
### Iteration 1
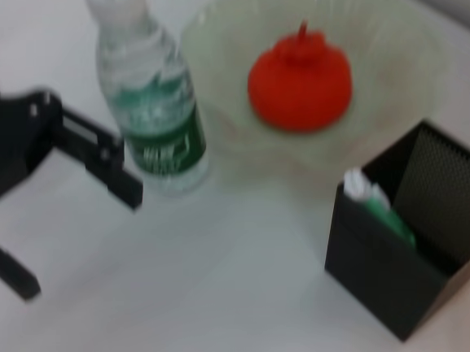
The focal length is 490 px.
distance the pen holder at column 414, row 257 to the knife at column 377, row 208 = 0.035 meters
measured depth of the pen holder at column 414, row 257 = 0.239 meters

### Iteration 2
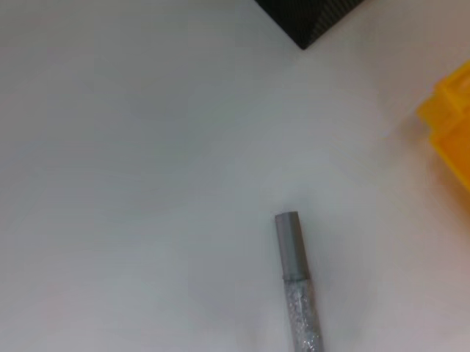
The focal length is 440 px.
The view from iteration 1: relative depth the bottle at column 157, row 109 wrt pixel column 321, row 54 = -0.067 meters

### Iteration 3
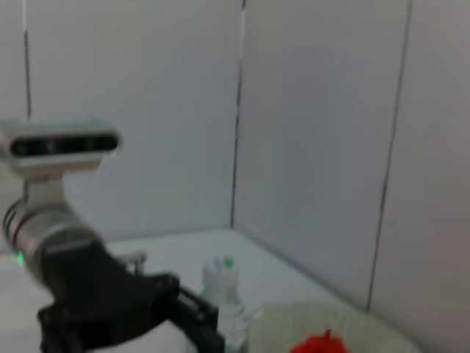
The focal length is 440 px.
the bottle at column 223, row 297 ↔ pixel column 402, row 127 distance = 0.360 meters
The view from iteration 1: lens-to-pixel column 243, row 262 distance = 0.360 meters
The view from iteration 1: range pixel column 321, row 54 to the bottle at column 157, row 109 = 0.146 meters
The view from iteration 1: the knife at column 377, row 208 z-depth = 0.263 meters
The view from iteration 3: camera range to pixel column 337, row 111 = 0.707 meters
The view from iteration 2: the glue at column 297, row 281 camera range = 0.210 meters
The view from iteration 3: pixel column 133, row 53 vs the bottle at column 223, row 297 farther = pixel column 133, row 53
